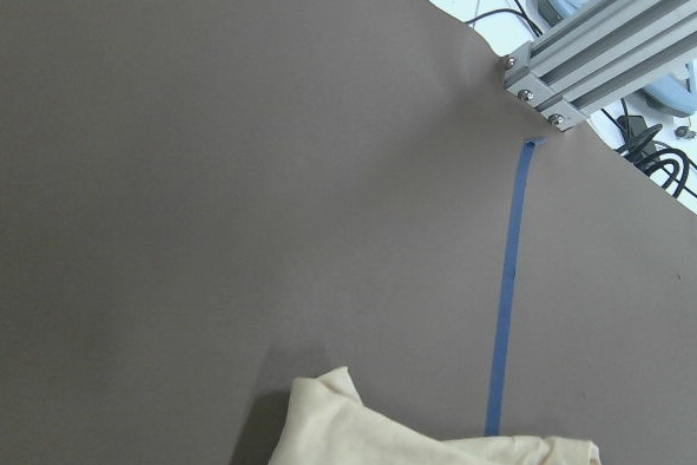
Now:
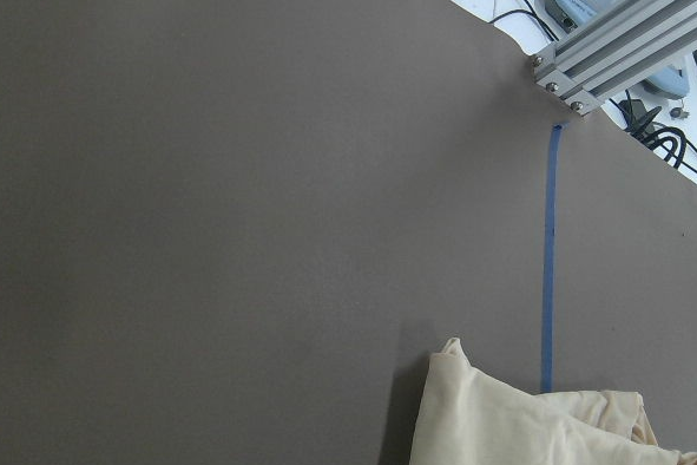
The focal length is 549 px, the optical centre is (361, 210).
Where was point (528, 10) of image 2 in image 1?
[518, 9]
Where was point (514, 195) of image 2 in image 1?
[466, 225]
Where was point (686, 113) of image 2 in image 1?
[694, 133]
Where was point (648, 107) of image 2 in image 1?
[648, 125]
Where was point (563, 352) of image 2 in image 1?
[513, 428]
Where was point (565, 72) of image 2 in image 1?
[541, 78]
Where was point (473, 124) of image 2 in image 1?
[419, 136]
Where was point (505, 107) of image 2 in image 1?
[464, 117]
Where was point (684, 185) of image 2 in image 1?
[683, 217]
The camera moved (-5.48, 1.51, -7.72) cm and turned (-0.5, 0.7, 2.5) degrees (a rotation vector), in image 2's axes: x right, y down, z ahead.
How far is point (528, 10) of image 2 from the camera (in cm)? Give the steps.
Same point in image 1: (518, 9)
Lens distortion: small
With the camera's turn undone = (518, 9) rotated by (0.5, -0.7, -2.5) degrees = (502, -2)
Shift in x = 502 - 528 = -26 px
Pixels from centre = 502 - 361 = 141 px
Depth = (focal length × move right - pixels from centre × move ahead) / shift = (549 × (-5.48) - 141 × (-7.72)) / (-26) = (-3008.52 - (-1088.52)) / (-26) = -1920 / (-26) = 73.8 cm
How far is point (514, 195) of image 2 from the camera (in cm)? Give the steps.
Same point in image 1: (466, 225)
Lens distortion: small
With the camera's turn undone = (466, 225) rotated by (0.5, -0.7, -2.5) degrees = (459, 216)
Shift in x = 459 - 514 = -55 px
Pixels from centre = 459 - 361 = 98 px
Depth = (focal length × move right - pixels from centre × move ahead) / shift = (549 × (-5.48) - 98 × (-7.72)) / (-55) = (-3008.52 - (-756.56)) / (-55) = -2251.96 / (-55) = 40.9 cm
